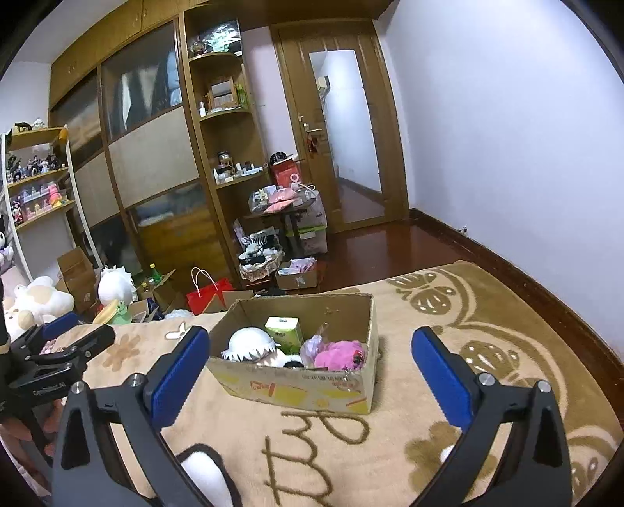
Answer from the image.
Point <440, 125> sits one hundred thirty centimetres from the camera.
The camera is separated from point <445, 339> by thirty-four centimetres.
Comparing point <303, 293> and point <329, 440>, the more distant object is point <303, 293>.
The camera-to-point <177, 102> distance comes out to one hundred six centimetres.
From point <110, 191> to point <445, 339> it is one hundred ninety-two centimetres.
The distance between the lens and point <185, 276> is one hundred fifty-six centimetres.
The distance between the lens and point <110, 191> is one hundred eighteen centimetres.
